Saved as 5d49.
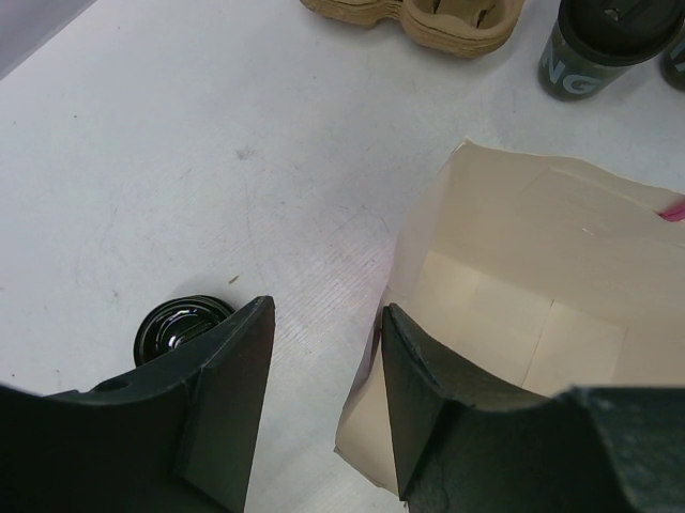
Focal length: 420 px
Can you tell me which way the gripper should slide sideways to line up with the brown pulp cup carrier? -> right
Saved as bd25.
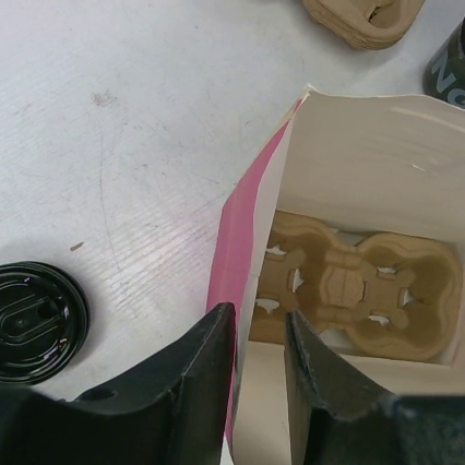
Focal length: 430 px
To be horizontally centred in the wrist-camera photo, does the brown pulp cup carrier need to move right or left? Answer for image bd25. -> left
